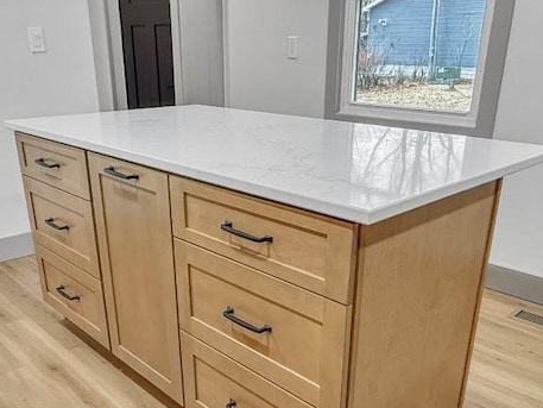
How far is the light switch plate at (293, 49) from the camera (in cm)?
313.3
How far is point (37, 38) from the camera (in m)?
2.830
